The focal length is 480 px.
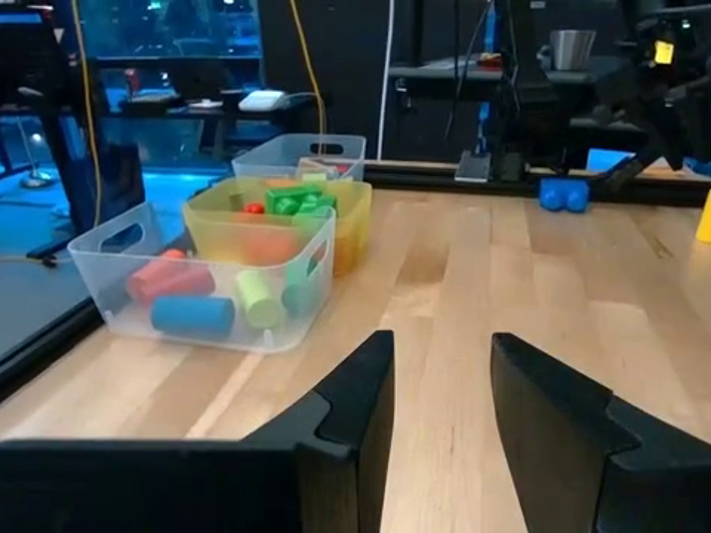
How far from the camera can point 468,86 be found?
106.1cm

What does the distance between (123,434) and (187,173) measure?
327.7 centimetres

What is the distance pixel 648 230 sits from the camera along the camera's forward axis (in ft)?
1.943

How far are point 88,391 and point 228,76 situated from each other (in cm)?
220.3

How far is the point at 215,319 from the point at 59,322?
0.456 feet

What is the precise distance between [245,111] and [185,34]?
1.557m

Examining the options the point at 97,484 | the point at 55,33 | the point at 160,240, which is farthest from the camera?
the point at 55,33

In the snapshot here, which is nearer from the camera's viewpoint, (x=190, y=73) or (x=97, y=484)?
(x=97, y=484)

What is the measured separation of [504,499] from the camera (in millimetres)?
258

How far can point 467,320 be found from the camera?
41.9 centimetres

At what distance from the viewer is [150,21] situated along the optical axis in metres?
3.101

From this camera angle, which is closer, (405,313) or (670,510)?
(670,510)

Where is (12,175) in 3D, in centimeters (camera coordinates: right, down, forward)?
(-253.9, -67.5, 370.8)

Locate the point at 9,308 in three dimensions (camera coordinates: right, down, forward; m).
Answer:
(-1.515, 0.187, 2.189)

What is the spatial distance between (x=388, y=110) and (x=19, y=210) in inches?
123.51

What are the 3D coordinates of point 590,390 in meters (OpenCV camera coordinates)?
(0.037, 0.019, 0.072)

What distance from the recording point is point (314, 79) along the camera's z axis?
264.0 centimetres

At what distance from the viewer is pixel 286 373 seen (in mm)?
367

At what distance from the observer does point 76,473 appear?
3.7cm

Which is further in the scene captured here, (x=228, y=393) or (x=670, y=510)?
(x=228, y=393)

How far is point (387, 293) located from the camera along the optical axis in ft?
1.540

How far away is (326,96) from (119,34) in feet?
5.068

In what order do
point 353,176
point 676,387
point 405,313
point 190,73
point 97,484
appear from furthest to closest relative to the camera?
point 190,73, point 353,176, point 405,313, point 676,387, point 97,484
